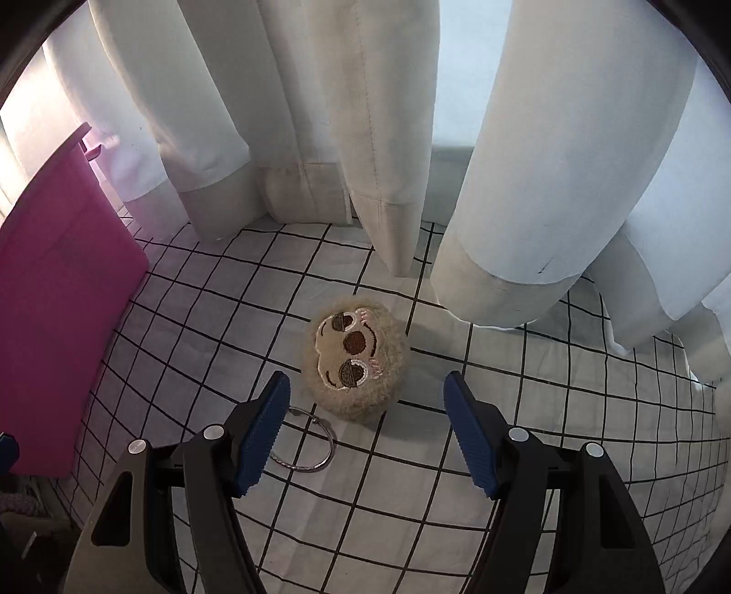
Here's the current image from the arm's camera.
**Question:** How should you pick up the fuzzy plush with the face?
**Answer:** Close the fingers gently around its soft body and lift it slowly so the ring doesn't snag.

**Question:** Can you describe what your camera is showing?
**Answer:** A fuzzy tan plush with a stitched face and a metal ring lies on a white cloth with black grid lines, between my two gripper fingers, with pale curtains behind and a pink object at the left.

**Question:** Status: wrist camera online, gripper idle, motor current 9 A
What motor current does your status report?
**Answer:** My status reports a motor current of 9 A.

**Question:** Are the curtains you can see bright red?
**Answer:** No, they're white.

**Question:** please estimate depth for the black-grid white cloth seen at (x=411, y=503)
Give it in inches.
**Answer:** 5.9

